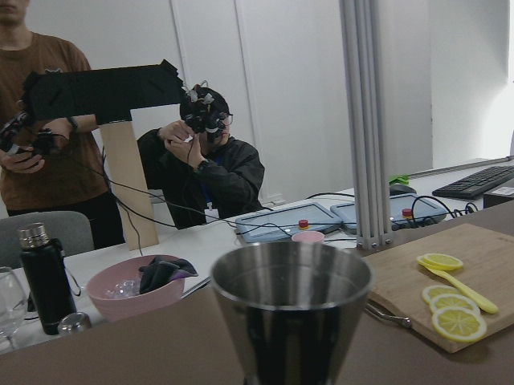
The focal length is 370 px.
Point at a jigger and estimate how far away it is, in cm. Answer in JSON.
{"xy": [291, 297], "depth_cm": 13.0}
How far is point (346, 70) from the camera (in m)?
0.657
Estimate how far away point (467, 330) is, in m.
0.435
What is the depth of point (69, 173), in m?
1.424
